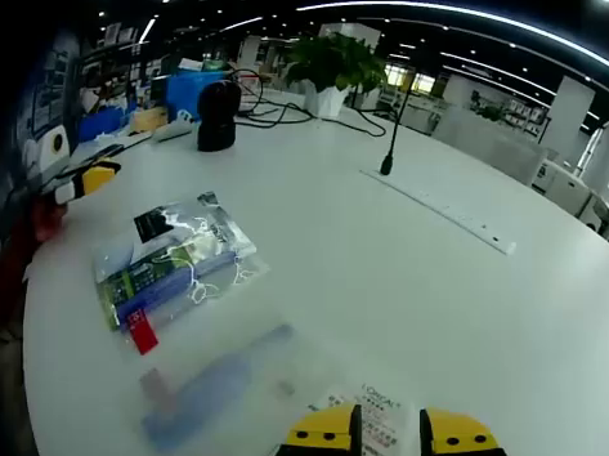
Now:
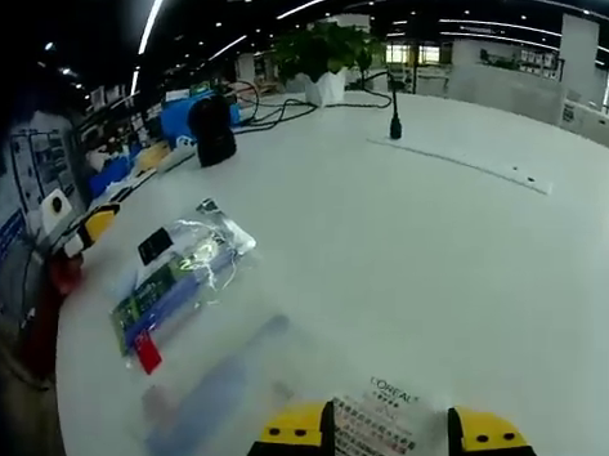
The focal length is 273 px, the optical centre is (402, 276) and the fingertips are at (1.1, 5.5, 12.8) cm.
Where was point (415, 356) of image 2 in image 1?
[397, 372]
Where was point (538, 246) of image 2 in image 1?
[494, 300]
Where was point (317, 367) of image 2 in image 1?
[316, 372]
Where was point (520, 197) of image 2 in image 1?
[485, 253]
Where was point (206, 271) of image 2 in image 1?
[207, 266]
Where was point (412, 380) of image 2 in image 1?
[396, 391]
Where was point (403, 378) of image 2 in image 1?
[389, 388]
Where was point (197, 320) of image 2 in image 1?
[197, 311]
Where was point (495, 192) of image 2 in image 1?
[464, 244]
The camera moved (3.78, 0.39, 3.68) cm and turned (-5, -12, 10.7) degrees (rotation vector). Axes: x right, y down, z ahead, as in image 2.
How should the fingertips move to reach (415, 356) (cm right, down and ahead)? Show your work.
Same point in image 1: (397, 372)
Lens distortion: small
With the camera's turn undone = (397, 372) rotated by (5, 12, -10.7) degrees = (470, 342)
Shift in x = 470 − 415 = 55 px
Pixels from centre = 470 − 402 = 68 px
Depth = (focal length × move right − pixels from centre × move ahead) ÷ shift = (273 × 3.78 − 68 × 3.68) ÷ 55 = (1031.94 − 250.24) ÷ 55 = 781.7 ÷ 55 = 14.2 cm
Right of the camera = (x − centre x) × depth ÷ focal length = (415 − 402) × 14.2 ÷ 273 = 0.7 cm
Down from the camera = (y − centre y) × depth ÷ focal length = (356 − 276) × 14.2 ÷ 273 = 4.2 cm
From the fingertips = (right, down, depth) − fingertips = (0.7, 4.2, 14.2) − (1.1, 5.5, 12.8) = (-0.4, -1.3, 1.4) cm
If I closed now, would that point be between the fingertips? maybe
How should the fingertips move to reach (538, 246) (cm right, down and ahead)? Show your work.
Same point in image 1: (494, 300)
Lens distortion: too large to triangulate
Depth by eye ≈ 21.9 cm
Right of the camera ≈ 12.1 cm
Down from the camera ≈ -2.6 cm
From the fingertips = (right, down, depth) − fingertips = (12.1, -2.6, 21.9) − (1.1, 5.5, 12.8) = (11.0, -8.1, 9.1) cm
If I closed now, would that point be between the fingertips? no
